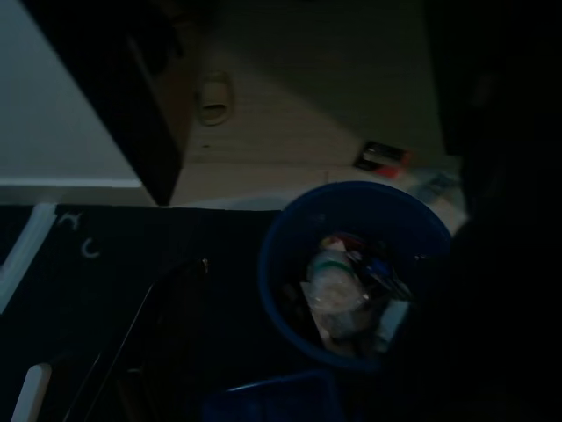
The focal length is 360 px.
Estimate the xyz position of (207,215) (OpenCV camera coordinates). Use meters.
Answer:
(-0.176, 0.019, 0.868)

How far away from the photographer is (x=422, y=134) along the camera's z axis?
944mm

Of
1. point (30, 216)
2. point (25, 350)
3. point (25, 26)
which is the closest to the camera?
point (25, 26)

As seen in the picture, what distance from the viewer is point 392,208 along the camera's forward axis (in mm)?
546

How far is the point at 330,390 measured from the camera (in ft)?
1.823

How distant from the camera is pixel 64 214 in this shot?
913mm

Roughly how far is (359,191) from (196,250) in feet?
1.415

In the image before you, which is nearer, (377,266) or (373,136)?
(377,266)

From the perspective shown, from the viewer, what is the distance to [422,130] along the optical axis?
950mm

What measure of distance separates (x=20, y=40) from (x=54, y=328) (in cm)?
56.0

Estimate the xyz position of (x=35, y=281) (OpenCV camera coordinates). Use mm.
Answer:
(-567, 170, 820)

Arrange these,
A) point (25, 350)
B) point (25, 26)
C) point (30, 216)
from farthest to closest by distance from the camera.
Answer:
point (30, 216)
point (25, 350)
point (25, 26)

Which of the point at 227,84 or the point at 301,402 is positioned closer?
the point at 301,402

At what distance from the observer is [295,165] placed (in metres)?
0.927

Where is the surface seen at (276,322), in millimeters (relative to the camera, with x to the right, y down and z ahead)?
(-5, 144, 449)

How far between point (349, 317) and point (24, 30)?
646 millimetres

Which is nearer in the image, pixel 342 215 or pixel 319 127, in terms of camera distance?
pixel 342 215

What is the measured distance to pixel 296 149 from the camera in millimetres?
958

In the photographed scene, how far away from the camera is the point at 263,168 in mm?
932

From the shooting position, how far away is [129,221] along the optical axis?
34.82 inches

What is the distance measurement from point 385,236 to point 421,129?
485mm

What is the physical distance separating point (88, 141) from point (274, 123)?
0.490 metres

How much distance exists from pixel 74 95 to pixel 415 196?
738mm
